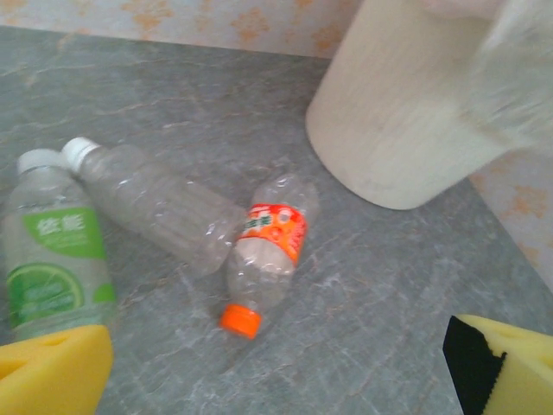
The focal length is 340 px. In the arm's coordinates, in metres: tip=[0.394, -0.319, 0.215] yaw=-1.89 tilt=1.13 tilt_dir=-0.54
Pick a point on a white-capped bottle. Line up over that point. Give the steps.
White-capped bottle: at (191, 220)
Spot straight below the gripper: (165, 405)
Gap right in the image ~ -0.012 m (measured in the arm's xy plane; from this camera angle, the point appears right of the landing spot)
Gap up in the image ~ 0.116 m
Image right, in the arm's axes = (cos(yaw), sin(yaw)) = (cos(-1.89), sin(-1.89)) = (-0.314, -0.949)
Image up, in the arm's axes = (-sin(yaw), cos(yaw)) = (0.949, -0.314)
Move = gap right * image right + gap up * image up = -0.012 * (-0.314, -0.949) + 0.116 * (0.949, -0.314) = (0.114, -0.025) m
Goal = tip + move = (0.394, -0.319) + (0.114, -0.025) = (0.508, -0.344) m
Length of the move = sqrt(0.114**2 + (-0.025)**2) = 0.117 m
Lined up to begin with (within 0.02 m)? 0.117 >= 0.02, so no
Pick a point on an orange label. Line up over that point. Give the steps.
Orange label: at (279, 224)
Spot straight below the gripper: (165, 405)
Gap right in the image ~ 0.063 m
Gap up in the image ~ 0.134 m
Image right, in the arm's axes = (cos(yaw), sin(yaw)) = (cos(-1.89), sin(-1.89)) = (-0.314, -0.949)
Image up, in the arm's axes = (-sin(yaw), cos(yaw)) = (0.949, -0.314)
Move = gap right * image right + gap up * image up = 0.063 * (-0.314, -0.949) + 0.134 * (0.949, -0.314) = (0.107, -0.102) m
Goal = tip + move = (0.394, -0.319) + (0.107, -0.102) = (0.501, -0.421) m
Length of the move = sqrt(0.107**2 + (-0.102)**2) = 0.148 m
Lined up to begin with (within 0.02 m)? 0.148 >= 0.02, so no
